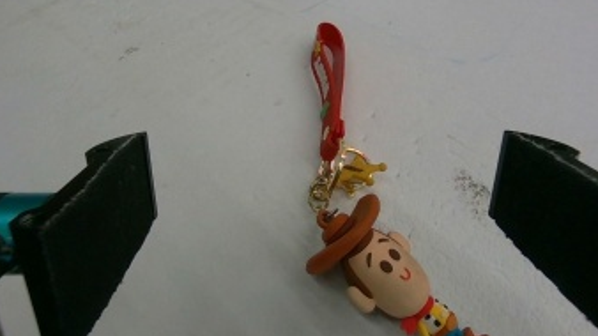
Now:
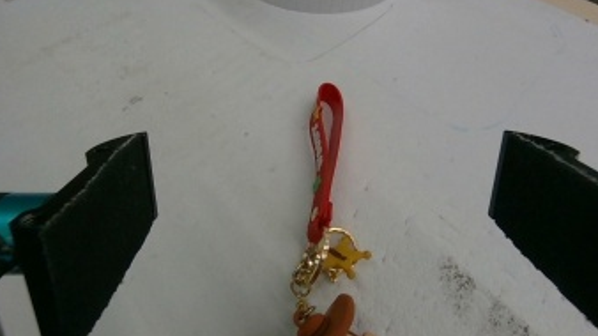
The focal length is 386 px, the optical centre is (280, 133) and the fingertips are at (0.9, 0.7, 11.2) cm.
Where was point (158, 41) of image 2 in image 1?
out of view
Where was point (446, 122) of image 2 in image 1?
[444, 57]
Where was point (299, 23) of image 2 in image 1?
out of view
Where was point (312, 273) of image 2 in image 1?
[329, 186]
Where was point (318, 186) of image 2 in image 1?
[326, 110]
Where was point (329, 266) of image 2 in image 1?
[346, 179]
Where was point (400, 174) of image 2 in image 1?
[405, 101]
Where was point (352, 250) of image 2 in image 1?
[367, 165]
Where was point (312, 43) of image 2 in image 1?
out of view
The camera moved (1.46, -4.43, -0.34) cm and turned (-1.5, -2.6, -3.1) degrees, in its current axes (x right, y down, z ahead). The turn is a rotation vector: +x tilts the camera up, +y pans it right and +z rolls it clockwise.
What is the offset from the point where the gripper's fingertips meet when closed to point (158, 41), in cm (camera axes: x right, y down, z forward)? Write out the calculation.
Same point in image 1: out of view, so can't triangulate
Estimated depth ≈ 30.2 cm
Right of the camera = (x − centre x) × depth / focal length = (158 − 280) × 30.2 / 386 = -9.5 cm
Down from the camera = (y − centre y) × depth / focal length = (41 − 133) × 30.2 / 386 = -7.2 cm
Offset = (right, down, depth) − fingertips = (-9.5, -7.2, 30.2) − (0.9, 0.7, 11.2) = (-10.4, -7.9, 19.0) cm
Would closing now pinch that exact spot? no
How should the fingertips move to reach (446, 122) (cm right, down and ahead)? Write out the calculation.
Same point in image 1: (444, 57)
Lens distortion: small
Without the rotation = (444, 57) rotated by (1.5, 2.6, 3.1) degrees = (470, 54)
Shift in y = 54 − 122 = -68 px
Pixels from centre = 54 − 133 = -79 px
Depth = (focal length × move down − pixels from centre × move ahead) / shift = (386 × (-4.43) − (-79) × (-0.34)) / (-68) = (-1709.98 − 26.86) / (-68) = -1736.84 / (-68) = 25.5 cm
Right of the camera = (x − centre x) × depth / focal length = (446 − 280) × 25.5 / 386 = 11.0 cm
Down from the camera = (y − centre y) × depth / focal length = (122 − 133) × 25.5 / 386 = -0.7 cm
Offset = (right, down, depth) − fingertips = (11.0, -0.7, 25.5) − (0.9, 0.7, 11.2) = (10.1, -1.4, 14.3) cm
Would closing now pinch that exact spot? no
